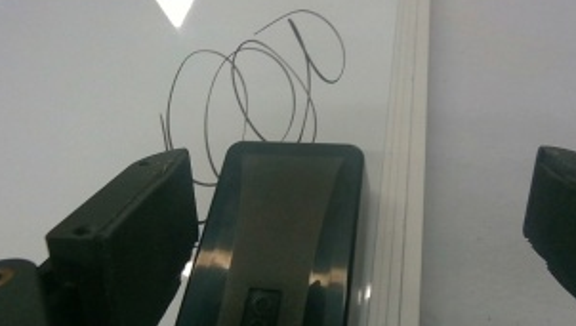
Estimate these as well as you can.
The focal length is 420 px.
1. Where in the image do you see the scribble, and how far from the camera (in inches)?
(252, 88), 8.4 in
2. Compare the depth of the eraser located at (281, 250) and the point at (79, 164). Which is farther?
The point at (79, 164).
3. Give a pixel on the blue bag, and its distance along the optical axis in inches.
Can't see any blue bag.
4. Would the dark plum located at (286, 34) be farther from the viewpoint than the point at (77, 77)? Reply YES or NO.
No dark plum in this image.
